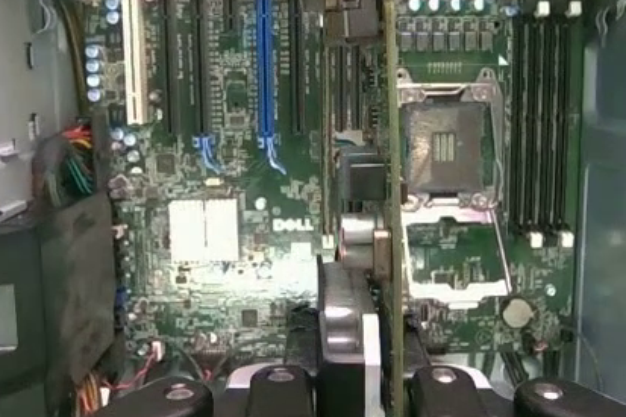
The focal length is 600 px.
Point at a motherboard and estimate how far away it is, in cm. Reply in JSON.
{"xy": [215, 229], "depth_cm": 38.9}
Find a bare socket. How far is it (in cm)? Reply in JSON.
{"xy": [452, 129], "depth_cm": 38.9}
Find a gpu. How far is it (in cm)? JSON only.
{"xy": [361, 17], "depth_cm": 12.2}
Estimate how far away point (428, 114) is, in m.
0.388
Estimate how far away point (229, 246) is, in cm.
39.0
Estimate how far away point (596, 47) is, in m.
0.377
